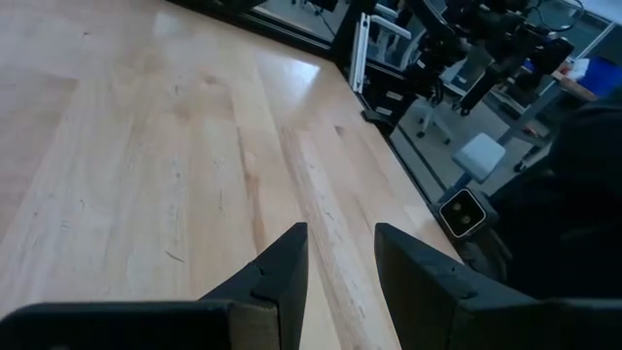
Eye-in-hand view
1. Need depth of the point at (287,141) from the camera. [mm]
353 mm
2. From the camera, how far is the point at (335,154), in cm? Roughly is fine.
38 cm
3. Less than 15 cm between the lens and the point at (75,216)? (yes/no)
no
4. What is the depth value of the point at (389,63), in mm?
741 mm
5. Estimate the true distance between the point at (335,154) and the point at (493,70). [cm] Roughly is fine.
40 cm
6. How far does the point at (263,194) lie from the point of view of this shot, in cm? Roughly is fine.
28 cm
